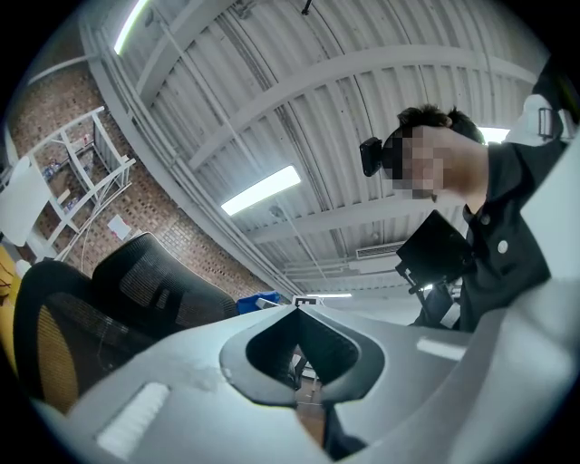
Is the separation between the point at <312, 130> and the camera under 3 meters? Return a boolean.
True

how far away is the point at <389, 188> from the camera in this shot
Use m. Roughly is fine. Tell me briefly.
1.6 meters from the camera.

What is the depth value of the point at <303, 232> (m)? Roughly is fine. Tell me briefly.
Close to 2.2 meters.

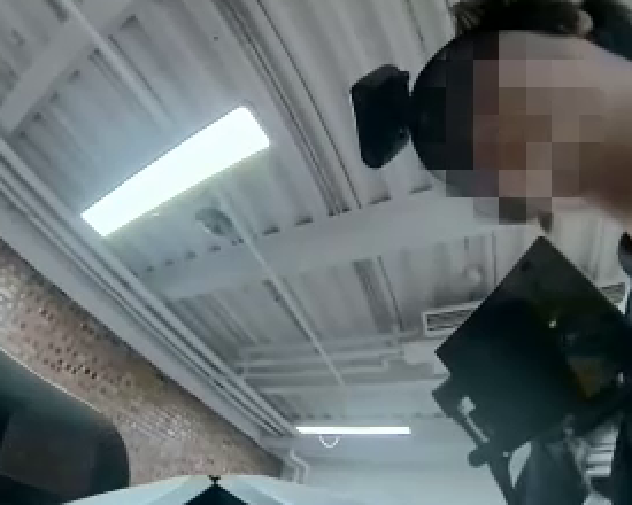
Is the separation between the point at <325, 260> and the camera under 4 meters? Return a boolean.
True

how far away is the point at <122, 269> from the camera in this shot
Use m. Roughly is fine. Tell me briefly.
2.2 meters from the camera.

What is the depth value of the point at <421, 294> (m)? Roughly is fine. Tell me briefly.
Close to 2.6 meters.

